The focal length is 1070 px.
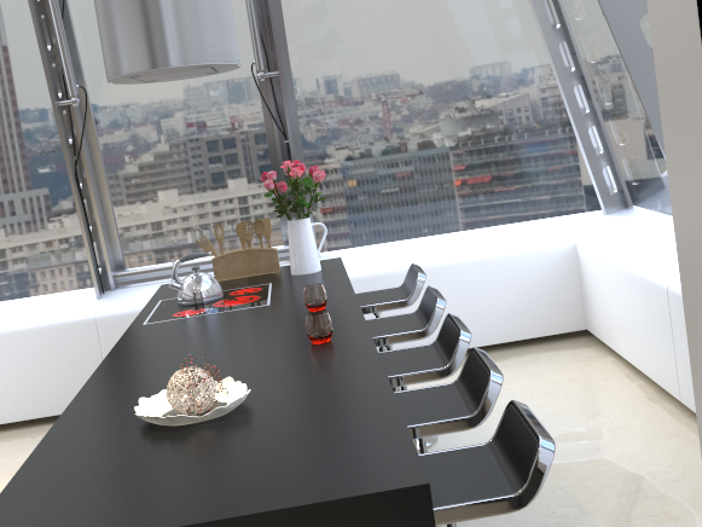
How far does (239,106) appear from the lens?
6.81 m

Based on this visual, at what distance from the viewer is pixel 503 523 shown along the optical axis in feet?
13.8

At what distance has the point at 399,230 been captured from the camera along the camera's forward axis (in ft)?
23.8

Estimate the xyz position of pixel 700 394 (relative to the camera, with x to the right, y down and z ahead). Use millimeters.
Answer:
(585, 219, 1789)

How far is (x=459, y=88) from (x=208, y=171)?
1717 mm

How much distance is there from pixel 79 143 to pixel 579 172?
3.28 meters

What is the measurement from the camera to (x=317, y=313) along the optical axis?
153 inches

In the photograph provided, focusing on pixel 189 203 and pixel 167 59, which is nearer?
pixel 167 59

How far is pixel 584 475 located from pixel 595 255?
82.9 inches

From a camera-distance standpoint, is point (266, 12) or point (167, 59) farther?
point (266, 12)

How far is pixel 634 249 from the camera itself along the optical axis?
5943 millimetres

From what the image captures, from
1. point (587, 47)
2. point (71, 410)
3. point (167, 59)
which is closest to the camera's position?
point (71, 410)

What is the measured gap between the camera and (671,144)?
173 cm

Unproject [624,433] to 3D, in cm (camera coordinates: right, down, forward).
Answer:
(127, 79, 500)

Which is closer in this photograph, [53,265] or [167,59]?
[167,59]

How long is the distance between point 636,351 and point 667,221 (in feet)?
3.33

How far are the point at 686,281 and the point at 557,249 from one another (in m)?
5.13

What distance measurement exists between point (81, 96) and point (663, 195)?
3.63 metres

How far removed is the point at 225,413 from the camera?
3080 mm

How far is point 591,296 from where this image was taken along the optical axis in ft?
21.8

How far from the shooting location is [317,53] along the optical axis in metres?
6.72

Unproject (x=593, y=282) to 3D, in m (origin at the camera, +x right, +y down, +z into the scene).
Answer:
(1.49, 0.11, 6.52)

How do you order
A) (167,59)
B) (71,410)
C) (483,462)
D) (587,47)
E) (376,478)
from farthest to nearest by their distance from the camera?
1. (587,47)
2. (167,59)
3. (71,410)
4. (483,462)
5. (376,478)
